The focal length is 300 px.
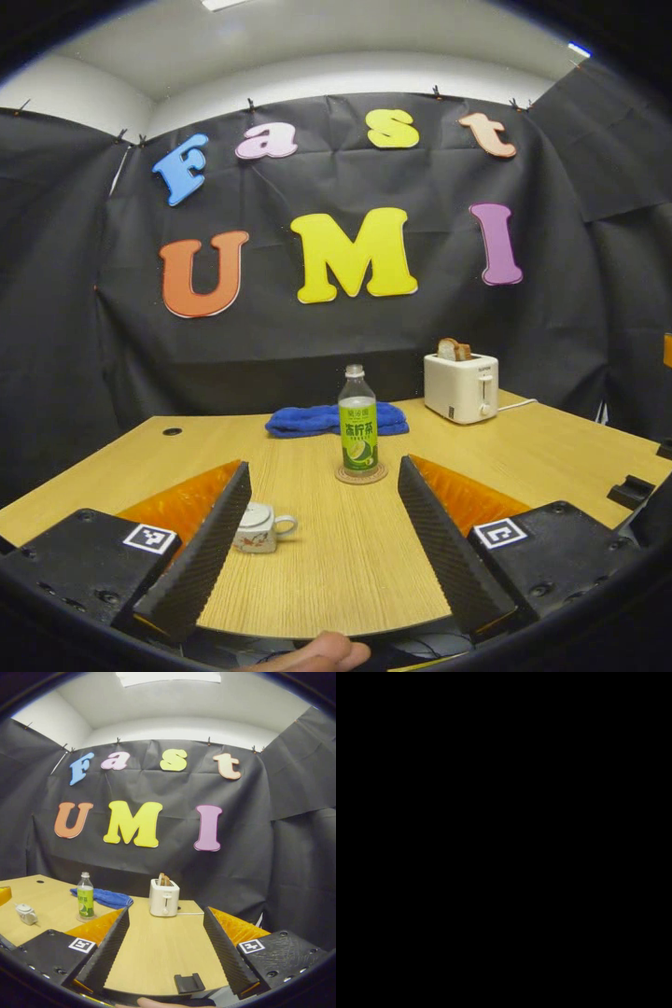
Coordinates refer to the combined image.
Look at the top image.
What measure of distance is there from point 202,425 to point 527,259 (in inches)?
42.23

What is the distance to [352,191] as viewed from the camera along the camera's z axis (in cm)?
80.9

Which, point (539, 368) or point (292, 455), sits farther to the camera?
point (539, 368)

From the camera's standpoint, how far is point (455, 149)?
2.519ft

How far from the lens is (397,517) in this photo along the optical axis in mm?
306

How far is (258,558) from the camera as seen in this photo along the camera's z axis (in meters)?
0.231

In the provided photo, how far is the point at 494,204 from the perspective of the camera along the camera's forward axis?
73.8 cm

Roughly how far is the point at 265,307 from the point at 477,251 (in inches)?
24.86

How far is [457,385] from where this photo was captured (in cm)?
58.6

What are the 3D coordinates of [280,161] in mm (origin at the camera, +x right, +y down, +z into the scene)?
(-175, -662, 827)

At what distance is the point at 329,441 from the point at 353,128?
1.095 metres

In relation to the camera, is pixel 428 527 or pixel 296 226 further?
pixel 296 226

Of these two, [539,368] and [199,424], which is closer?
[199,424]

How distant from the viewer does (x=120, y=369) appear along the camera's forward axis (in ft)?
2.584

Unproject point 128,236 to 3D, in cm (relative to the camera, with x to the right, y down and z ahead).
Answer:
(-72.2, -40.6, 81.0)

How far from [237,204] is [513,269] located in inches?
34.57

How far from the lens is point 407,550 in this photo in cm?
23.6
